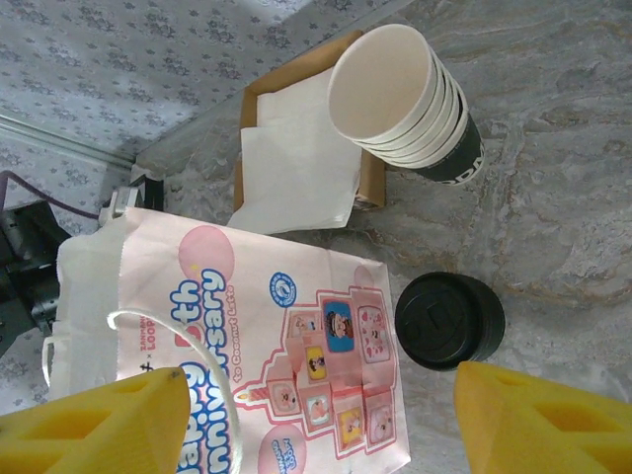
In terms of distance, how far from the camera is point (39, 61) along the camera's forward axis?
0.629 metres

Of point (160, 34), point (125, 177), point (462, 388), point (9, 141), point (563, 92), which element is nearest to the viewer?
point (462, 388)

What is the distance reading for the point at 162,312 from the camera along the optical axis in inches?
8.93

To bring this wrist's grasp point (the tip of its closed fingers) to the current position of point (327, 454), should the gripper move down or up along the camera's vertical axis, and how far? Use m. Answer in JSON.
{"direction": "down", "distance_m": 0.131}

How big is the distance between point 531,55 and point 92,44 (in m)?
0.619

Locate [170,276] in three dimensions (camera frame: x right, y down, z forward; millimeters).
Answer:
(-91, 24, 238)

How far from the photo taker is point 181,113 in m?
0.781

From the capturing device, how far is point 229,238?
28.0 cm

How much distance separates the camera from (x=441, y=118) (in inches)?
11.30

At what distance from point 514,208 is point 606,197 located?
0.073m

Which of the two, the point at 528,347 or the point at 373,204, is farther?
the point at 373,204

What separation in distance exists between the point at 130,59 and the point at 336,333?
1.903 feet

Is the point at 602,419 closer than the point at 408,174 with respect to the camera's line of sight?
Yes

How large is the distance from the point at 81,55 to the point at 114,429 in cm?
73.4

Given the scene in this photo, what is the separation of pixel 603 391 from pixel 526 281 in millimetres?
103

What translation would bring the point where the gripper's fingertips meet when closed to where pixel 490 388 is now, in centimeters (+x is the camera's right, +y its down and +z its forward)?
(3.3, -0.5, -1.7)

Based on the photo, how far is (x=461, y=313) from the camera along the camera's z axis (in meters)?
0.329

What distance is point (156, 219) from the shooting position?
23.9 centimetres

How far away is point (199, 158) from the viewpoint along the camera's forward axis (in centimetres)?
73.5

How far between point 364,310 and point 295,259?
0.344 feet

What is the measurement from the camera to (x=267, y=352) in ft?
0.905

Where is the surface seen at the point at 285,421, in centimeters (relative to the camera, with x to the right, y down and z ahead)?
(-2.2, 12.9, 27.0)

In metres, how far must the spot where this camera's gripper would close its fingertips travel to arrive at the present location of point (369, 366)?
0.293

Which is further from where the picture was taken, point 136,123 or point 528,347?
point 136,123

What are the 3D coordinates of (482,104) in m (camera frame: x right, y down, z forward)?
(0.178, -0.144, 0.413)

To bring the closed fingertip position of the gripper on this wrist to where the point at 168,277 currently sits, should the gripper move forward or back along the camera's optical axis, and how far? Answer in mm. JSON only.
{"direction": "forward", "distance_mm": 143}

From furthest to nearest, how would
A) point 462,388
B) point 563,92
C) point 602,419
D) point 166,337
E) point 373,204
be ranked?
point 373,204, point 563,92, point 166,337, point 462,388, point 602,419
